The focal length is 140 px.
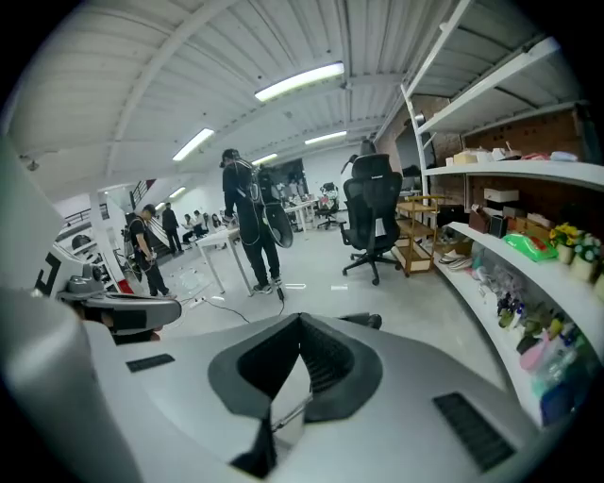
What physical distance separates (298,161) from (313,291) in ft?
16.380

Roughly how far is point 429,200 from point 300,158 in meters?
4.797

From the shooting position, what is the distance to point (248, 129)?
2.715 metres

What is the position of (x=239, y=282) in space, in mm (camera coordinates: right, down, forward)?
(-883, 527, 1920)

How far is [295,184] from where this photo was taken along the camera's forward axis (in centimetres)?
513.9

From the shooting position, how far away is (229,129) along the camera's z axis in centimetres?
233.7

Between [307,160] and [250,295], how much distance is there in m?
5.067

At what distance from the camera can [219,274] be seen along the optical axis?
229.9 cm

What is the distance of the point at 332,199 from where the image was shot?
344.4cm

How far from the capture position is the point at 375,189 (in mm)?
1004

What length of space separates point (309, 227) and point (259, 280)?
9.104 ft

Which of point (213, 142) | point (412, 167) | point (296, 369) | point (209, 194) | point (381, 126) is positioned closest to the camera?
point (296, 369)

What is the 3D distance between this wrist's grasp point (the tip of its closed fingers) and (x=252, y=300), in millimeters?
1568

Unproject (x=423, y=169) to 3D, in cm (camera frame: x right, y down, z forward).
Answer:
(122.1, -76.5, 106.9)

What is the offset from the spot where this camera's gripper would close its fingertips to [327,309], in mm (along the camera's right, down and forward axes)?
(229, 496, 1045)

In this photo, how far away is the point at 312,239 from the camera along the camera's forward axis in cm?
307.8

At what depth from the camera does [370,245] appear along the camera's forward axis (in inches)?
47.08

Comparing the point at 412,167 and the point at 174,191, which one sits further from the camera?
the point at 174,191

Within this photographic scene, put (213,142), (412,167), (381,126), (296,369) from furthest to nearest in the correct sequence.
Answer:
(381,126)
(213,142)
(412,167)
(296,369)

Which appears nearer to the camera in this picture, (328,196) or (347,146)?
(328,196)

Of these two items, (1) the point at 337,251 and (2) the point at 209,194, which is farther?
(2) the point at 209,194

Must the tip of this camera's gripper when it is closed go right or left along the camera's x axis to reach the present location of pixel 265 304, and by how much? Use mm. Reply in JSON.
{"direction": "left", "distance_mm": 356}

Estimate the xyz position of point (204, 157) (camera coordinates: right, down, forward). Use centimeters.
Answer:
(-271.9, -249.8, 318.9)

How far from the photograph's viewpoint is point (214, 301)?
1.559 meters

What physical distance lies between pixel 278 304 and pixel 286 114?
361.5 centimetres

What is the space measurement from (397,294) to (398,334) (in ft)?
1.369

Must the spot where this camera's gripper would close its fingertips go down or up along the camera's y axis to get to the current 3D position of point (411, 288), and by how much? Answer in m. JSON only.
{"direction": "down", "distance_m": 0.339}
